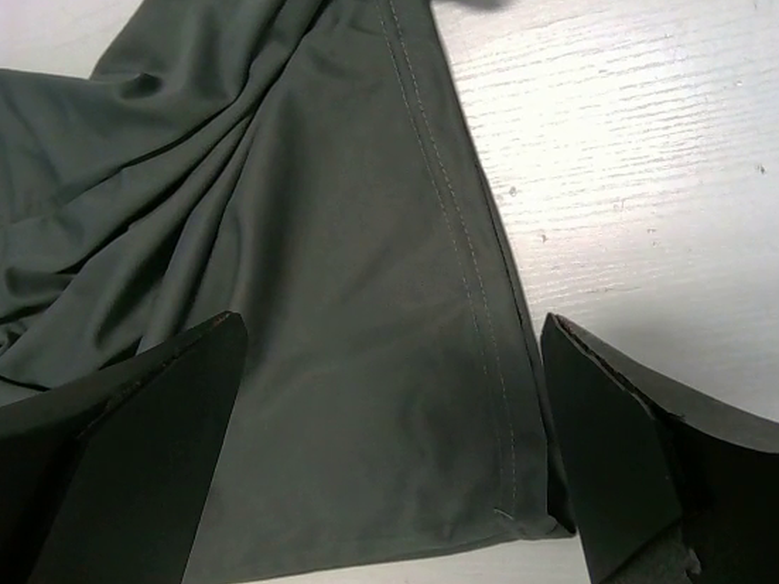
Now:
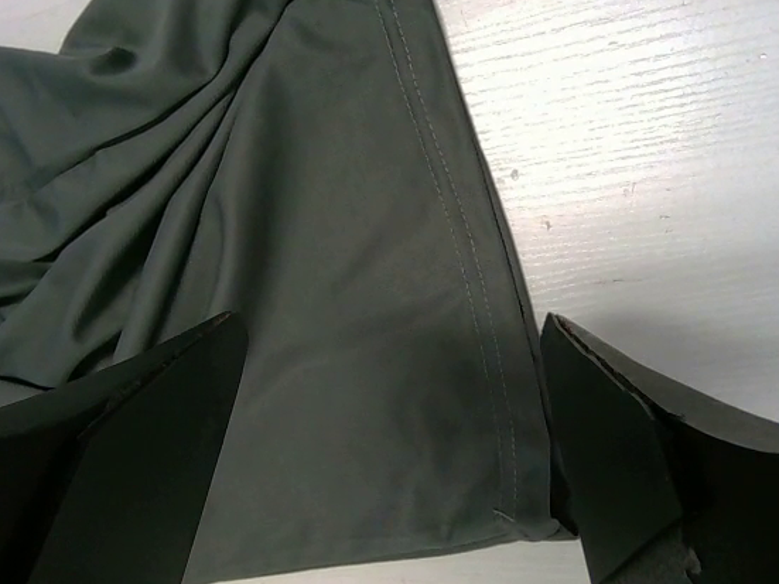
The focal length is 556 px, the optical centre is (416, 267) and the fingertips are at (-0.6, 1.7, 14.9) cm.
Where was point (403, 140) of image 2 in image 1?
[409, 159]
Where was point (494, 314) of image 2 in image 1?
[494, 322]
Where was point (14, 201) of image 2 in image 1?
[41, 216]
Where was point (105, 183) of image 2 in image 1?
[129, 198]
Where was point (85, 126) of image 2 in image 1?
[112, 146]
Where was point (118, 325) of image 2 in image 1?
[138, 333]
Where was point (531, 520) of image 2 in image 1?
[529, 518]
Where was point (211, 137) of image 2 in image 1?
[230, 156]
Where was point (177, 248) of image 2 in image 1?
[196, 259]
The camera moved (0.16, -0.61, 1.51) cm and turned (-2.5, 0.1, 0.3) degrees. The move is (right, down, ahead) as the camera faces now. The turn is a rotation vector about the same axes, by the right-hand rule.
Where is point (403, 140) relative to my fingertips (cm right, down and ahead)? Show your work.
In image 1: (409, 159)
Lens distortion: small
Corrected for the turn = (409, 159) rotated by (2.5, -0.1, -0.3) degrees = (407, 134)
Disparity in y = 134 - 140 = -6 px, too small to triangulate
Depth by eye ~ 22.3 cm
Right of the camera = (x - centre x) * depth / focal length = (403 - 416) * 22.3 / 556 = -0.5 cm
Down from the camera = (y - centre y) * depth / focal length = (140 - 267) * 22.3 / 556 = -5.1 cm
From the fingertips = (right, down, depth) - fingertips = (-0.5, -5.1, 22.3) - (-0.6, 1.7, 14.9) = (0.1, -6.8, 7.4) cm
Between the fingers? no
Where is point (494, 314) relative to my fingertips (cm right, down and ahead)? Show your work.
In image 1: (494, 322)
Lens distortion: small
Corrected for the turn = (494, 322) rotated by (2.5, -0.1, -0.3) degrees = (493, 297)
Disparity in y = 297 - 314 = -17 px
Pixels from centre = 297 - 267 = 30 px
Depth = (focal length * move down - pixels from centre * move ahead) / disparity = (556 * (-0.61) - 30 * 1.51) / (-17) = (-339.16 - 45.3) / (-17) = -384.46 / (-17) = 22.6 cm
Right of the camera = (x - centre x) * depth / focal length = (494 - 416) * 22.6 / 556 = 3.2 cm
Down from the camera = (y - centre y) * depth / focal length = (314 - 267) * 22.6 / 556 = 1.9 cm
From the fingertips = (right, down, depth) - fingertips = (3.2, 1.9, 22.6) - (-0.6, 1.7, 14.9) = (3.8, 0.2, 7.7) cm
Between the fingers? no
